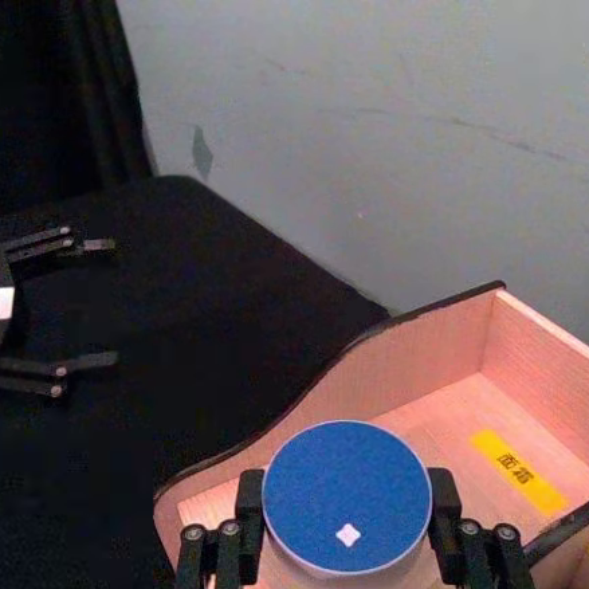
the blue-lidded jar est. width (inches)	1.8
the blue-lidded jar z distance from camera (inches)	5.6
